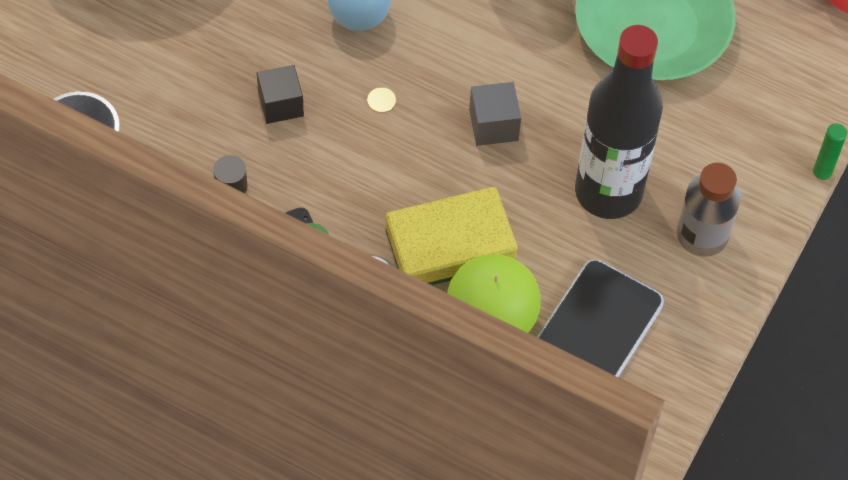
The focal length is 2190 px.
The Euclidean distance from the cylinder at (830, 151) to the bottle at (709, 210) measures 0.4 ft.
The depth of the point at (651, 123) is 5.8 ft.
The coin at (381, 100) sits 6.4 ft from the camera.
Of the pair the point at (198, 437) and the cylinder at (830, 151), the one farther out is the cylinder at (830, 151).
